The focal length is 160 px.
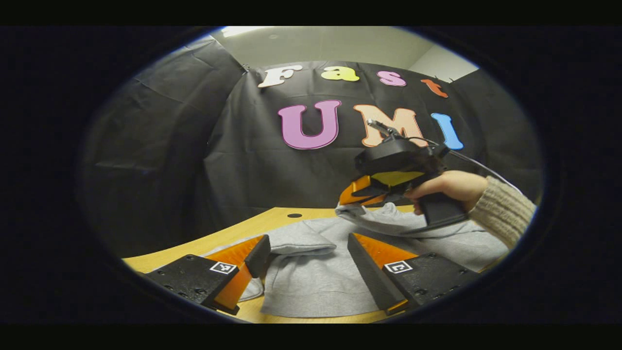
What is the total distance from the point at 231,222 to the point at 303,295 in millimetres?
635

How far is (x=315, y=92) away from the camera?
0.64 meters

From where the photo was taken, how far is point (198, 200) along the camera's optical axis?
598mm

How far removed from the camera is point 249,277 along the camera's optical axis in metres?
0.08

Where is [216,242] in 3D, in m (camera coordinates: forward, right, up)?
(0.270, -0.209, -0.162)

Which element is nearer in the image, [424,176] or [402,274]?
[402,274]

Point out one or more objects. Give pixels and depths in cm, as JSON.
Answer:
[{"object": "grey garment", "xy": [316, 277], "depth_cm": 15.5}]

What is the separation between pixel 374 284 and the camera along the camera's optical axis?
67mm

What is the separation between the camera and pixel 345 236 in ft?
0.94

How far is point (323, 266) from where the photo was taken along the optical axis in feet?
0.60

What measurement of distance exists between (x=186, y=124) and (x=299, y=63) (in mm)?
709

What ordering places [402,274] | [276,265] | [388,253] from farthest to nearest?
[276,265] → [388,253] → [402,274]

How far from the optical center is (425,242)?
203mm

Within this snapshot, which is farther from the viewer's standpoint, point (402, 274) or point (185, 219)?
point (185, 219)

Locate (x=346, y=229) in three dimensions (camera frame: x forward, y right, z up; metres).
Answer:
(0.327, 0.080, -0.133)

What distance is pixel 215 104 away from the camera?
22.95 inches

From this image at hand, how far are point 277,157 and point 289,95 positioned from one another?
355 mm

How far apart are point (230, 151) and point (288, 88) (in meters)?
0.45
